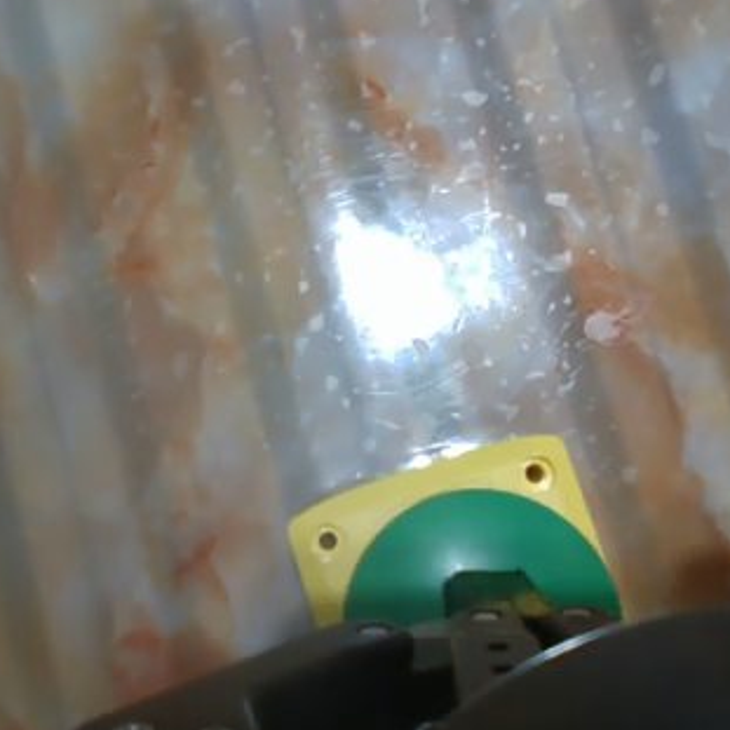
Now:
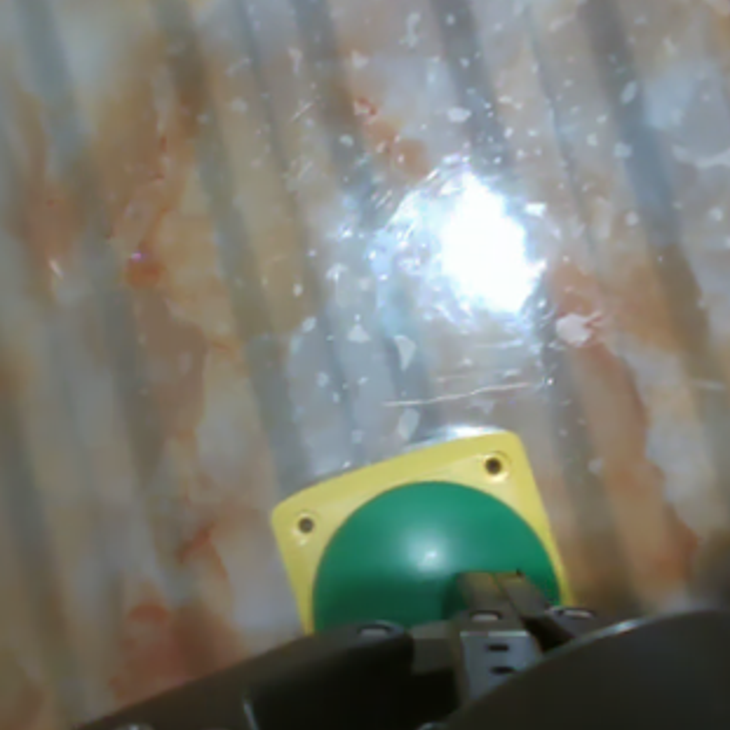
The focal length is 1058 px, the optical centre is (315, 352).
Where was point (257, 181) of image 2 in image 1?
[258, 170]
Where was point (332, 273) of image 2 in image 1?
[339, 268]
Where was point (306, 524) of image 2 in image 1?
[328, 540]
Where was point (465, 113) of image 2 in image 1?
[482, 97]
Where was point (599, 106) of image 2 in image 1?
[624, 90]
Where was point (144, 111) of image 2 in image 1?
[135, 94]
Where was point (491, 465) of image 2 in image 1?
[532, 472]
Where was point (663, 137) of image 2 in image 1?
[693, 122]
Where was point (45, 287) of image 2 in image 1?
[26, 284]
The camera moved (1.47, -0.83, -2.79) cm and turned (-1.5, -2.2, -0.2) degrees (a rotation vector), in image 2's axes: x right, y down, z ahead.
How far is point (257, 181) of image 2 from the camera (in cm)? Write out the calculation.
Match in image 1: (258, 170)
Lens distortion: small
Corrected for the turn = (258, 170) rotated by (1.5, 2.2, 0.2) degrees = (299, 141)
Parallax in x = 299 - 257 = 42 px
Pixels from centre = 299 - 315 = -16 px
Depth = (focal length * move right - pixels from centre * move ahead) / parallax = (1058 * 1.47 - (-16) * (-2.79)) / 42 = (1555.26 - 44.64) / 42 = 1510.62 / 42 = 36.0 cm
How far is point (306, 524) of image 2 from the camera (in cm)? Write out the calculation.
Match in image 1: (328, 540)
Lens distortion: small
Corrected for the turn = (328, 540) rotated by (1.5, 2.2, 0.2) degrees = (368, 512)
Parallax in x = 368 - 306 = 62 px
Pixels from centre = 368 - 315 = 53 px
Depth = (focal length * move right - pixels from centre * move ahead) / parallax = (1058 * 1.47 - 53 * (-2.79)) / 62 = (1555.26 - (-147.87)) / 62 = 1703.13 / 62 = 27.5 cm
